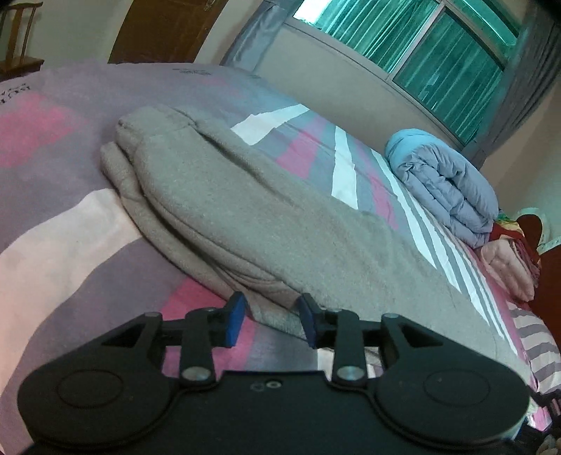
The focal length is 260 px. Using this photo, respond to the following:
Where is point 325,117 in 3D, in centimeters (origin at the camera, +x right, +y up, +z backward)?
(31.7, 76.6, -153.6)

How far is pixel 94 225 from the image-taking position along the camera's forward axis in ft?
0.465

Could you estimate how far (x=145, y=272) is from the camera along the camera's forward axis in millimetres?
142

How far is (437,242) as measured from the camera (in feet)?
1.862

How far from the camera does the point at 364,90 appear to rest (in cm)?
141.4

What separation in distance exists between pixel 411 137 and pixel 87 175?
1.112 meters

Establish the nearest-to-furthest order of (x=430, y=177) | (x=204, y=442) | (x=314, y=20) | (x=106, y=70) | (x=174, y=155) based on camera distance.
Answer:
1. (x=204, y=442)
2. (x=174, y=155)
3. (x=106, y=70)
4. (x=430, y=177)
5. (x=314, y=20)

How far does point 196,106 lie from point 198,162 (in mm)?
258

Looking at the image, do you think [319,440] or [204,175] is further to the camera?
[204,175]

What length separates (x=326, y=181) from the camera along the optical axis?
1.390ft

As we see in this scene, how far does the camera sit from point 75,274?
0.113 meters

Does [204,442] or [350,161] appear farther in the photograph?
[350,161]

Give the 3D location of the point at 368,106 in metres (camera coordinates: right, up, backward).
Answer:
(0.594, 0.842, -1.460)

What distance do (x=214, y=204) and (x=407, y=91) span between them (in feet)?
5.928

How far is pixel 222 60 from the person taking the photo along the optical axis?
1.334m

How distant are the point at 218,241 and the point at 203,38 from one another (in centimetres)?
185.2

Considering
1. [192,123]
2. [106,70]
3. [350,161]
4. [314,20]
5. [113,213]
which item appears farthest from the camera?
[314,20]

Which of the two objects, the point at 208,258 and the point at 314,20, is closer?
the point at 208,258

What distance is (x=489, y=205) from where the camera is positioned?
0.776 metres

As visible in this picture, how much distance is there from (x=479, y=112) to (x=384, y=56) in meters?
0.843

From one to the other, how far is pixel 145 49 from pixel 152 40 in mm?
93

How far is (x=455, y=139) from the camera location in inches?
58.17

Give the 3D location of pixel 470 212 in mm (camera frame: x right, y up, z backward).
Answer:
(781, 93, -826)
